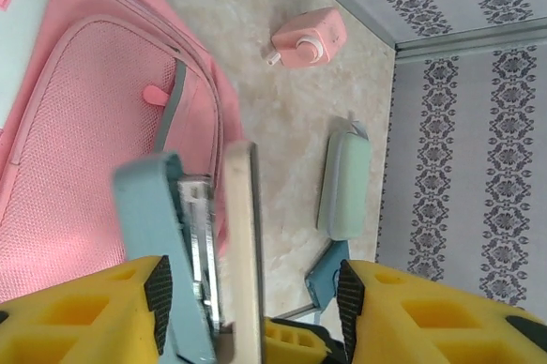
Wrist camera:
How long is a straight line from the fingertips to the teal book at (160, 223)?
92 mm.
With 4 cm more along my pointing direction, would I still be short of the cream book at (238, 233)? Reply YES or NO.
YES.
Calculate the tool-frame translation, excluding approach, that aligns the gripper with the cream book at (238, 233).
Left 8 mm and down 37 mm.
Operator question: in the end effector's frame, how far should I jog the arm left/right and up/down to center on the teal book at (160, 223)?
Left 45 mm and down 39 mm.
